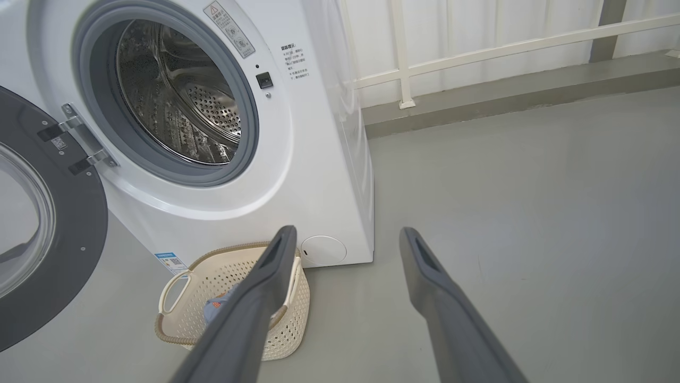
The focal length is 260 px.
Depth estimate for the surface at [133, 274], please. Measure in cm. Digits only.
82.6
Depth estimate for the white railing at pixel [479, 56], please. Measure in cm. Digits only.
105.1
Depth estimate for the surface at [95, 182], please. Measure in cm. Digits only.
48.4
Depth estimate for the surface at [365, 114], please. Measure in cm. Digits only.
121.1
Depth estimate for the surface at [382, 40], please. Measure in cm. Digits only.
108.1
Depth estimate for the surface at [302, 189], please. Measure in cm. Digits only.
48.6
